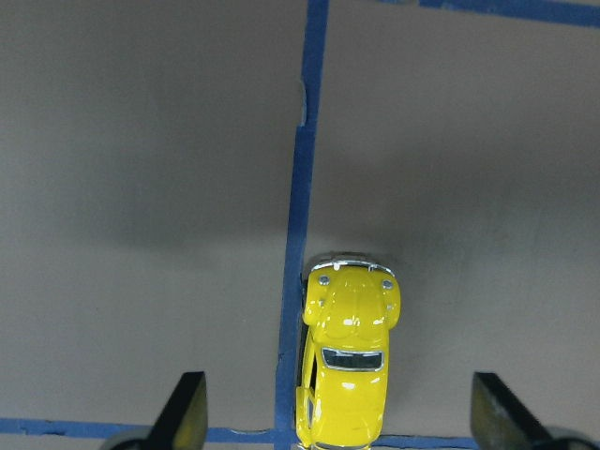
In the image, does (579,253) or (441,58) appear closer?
(441,58)

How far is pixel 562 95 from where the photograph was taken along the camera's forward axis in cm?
21.4

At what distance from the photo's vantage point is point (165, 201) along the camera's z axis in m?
0.218

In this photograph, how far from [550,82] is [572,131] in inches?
1.10

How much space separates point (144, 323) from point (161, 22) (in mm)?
151

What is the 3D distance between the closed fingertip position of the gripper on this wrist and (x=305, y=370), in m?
0.066

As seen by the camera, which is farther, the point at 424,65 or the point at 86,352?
the point at 86,352

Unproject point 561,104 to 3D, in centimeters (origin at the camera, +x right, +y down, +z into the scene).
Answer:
(12.8, -6.1, 21.5)

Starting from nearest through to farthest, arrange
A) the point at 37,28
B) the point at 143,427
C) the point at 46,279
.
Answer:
the point at 37,28 < the point at 46,279 < the point at 143,427

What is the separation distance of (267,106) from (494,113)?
11.2cm

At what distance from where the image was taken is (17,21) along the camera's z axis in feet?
0.643

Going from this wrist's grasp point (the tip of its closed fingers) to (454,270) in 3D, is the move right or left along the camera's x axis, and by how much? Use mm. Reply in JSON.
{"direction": "right", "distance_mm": 69}

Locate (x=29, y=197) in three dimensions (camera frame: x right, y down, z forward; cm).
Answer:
(-13.5, -1.5, 21.5)

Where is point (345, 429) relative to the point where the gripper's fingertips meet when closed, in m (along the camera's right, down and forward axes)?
(0.008, 0.041, 0.050)

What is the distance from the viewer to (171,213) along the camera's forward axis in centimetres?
21.9

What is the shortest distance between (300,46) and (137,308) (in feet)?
0.515

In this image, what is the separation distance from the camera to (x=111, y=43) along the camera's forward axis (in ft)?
0.656

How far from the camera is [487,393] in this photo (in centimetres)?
13.2

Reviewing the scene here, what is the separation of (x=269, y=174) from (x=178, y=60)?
6.8 cm

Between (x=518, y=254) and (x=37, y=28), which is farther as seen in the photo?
(x=518, y=254)

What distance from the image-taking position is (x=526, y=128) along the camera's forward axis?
8.55 inches

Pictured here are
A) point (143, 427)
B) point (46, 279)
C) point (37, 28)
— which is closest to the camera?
point (37, 28)

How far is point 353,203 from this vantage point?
222mm

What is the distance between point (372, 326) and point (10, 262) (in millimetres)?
186

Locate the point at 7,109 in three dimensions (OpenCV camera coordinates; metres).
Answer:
(-0.140, -0.056, 0.204)

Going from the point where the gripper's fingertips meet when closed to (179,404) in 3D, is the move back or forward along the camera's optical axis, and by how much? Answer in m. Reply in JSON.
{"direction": "back", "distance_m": 0.037}

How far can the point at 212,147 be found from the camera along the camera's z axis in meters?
0.213
